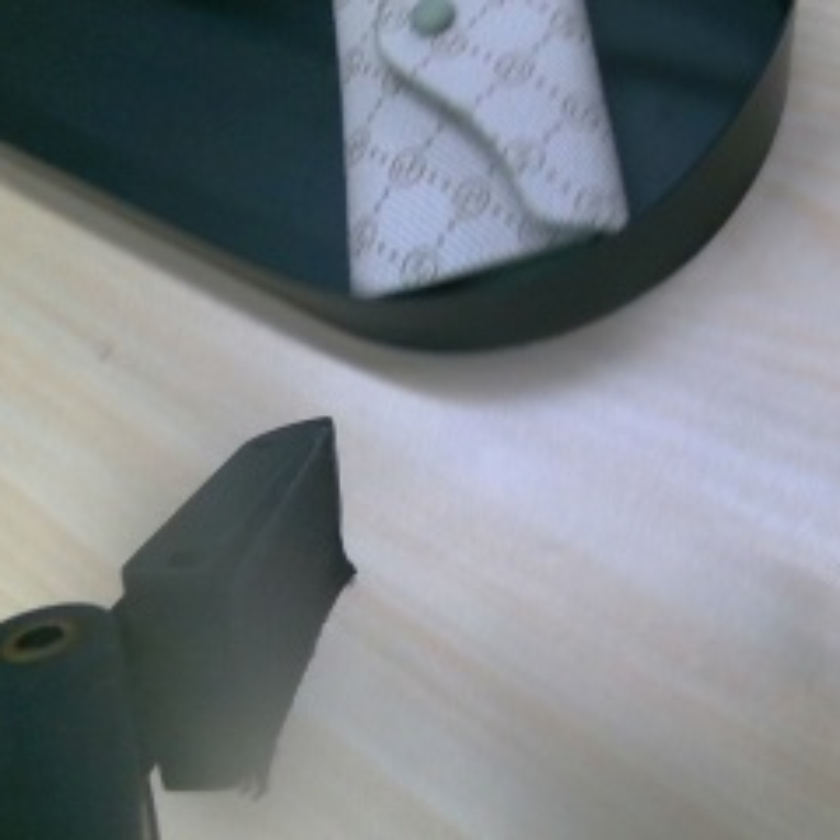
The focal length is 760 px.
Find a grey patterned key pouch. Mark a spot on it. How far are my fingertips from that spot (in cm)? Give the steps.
Where the fingertips would meet: at (587, 463), depth ≈ 11.2 cm
Grey patterned key pouch: at (481, 148), depth ≈ 16.3 cm
Forward = object depth − fingertip depth = 16.3 − 11.2 = 5.1 cm
Right of the fingertips ≈ -1.9 cm
Down from the fingertips ≈ -6.5 cm
Distance = √(forward² + right² + down²) = √(5.1² + (-1.9)² + (-6.5)²) = 8.5 cm
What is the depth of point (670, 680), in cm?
14.6
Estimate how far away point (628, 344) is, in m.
0.17
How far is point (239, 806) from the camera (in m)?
0.16
